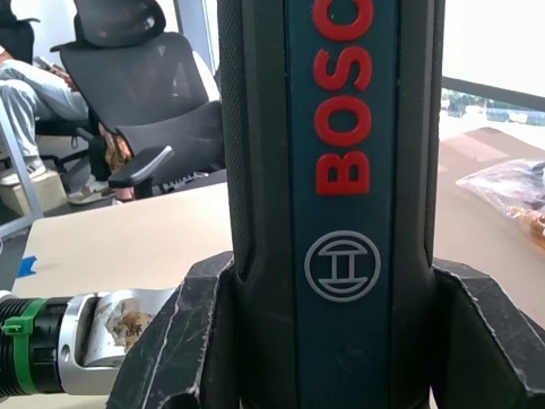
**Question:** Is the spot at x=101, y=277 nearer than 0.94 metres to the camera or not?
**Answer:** yes

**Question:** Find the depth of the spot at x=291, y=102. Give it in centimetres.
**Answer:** 6.3 centimetres

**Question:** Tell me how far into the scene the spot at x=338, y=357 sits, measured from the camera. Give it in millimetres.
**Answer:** 71 millimetres

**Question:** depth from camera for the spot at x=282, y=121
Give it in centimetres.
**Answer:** 6.3 centimetres

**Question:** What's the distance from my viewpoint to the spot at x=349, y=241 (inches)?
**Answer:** 2.6 inches

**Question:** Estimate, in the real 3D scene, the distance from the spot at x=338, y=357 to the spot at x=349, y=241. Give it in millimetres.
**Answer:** 20 millimetres

